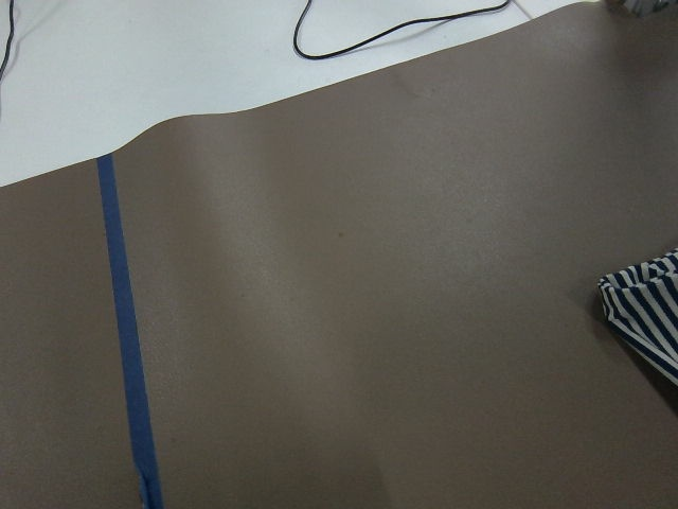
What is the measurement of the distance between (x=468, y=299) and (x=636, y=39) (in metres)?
0.235

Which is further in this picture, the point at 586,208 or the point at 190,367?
the point at 586,208

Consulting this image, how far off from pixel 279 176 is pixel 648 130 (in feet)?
0.732

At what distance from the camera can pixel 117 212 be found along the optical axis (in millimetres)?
294

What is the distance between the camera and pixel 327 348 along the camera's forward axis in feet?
0.791

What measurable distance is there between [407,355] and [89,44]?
1.753 feet

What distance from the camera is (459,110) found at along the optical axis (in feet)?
1.032

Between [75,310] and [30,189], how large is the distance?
101 millimetres

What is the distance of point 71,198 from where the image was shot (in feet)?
0.995

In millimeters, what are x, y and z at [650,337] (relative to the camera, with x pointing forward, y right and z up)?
(227, 144, -37)

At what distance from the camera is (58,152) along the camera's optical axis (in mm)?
473

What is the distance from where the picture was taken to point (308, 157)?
0.305 m

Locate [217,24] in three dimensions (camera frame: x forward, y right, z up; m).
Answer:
(0.557, -0.138, 0.263)

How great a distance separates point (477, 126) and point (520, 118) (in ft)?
0.091

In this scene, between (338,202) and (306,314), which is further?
(338,202)

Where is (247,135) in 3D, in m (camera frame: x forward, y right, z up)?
(0.318, -0.060, 0.079)

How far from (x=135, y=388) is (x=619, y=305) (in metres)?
0.232

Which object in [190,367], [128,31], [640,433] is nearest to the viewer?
[640,433]

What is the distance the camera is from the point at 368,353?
0.238 m

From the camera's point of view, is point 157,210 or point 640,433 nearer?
point 640,433

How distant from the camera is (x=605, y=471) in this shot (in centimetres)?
20.3

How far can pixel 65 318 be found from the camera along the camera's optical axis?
26.1cm

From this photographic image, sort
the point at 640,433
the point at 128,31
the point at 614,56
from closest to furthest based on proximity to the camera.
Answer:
the point at 640,433
the point at 614,56
the point at 128,31
